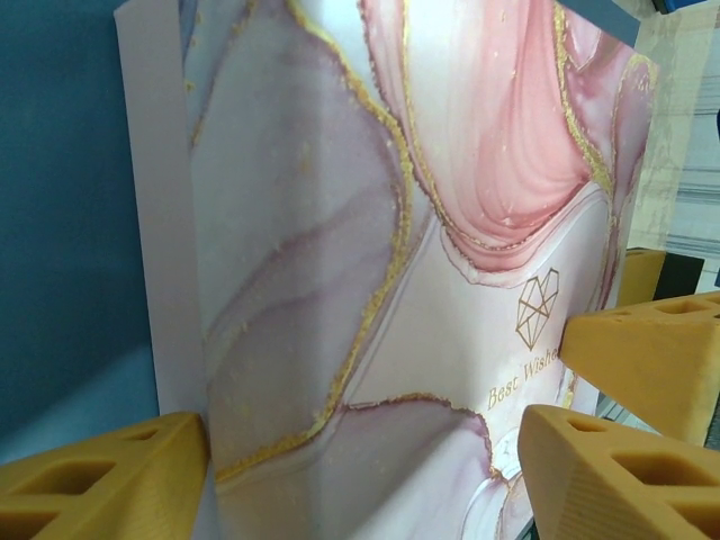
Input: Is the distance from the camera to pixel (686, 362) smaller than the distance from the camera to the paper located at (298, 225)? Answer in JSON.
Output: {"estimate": false}
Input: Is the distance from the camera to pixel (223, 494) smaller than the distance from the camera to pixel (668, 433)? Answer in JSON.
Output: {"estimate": true}
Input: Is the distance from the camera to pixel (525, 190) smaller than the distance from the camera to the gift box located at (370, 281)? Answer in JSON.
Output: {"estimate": false}
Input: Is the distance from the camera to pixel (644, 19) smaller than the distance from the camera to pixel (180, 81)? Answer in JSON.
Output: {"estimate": false}
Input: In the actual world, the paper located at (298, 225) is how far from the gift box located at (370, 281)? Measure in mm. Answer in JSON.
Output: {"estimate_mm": 14}
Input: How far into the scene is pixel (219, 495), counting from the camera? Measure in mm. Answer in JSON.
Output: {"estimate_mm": 80}
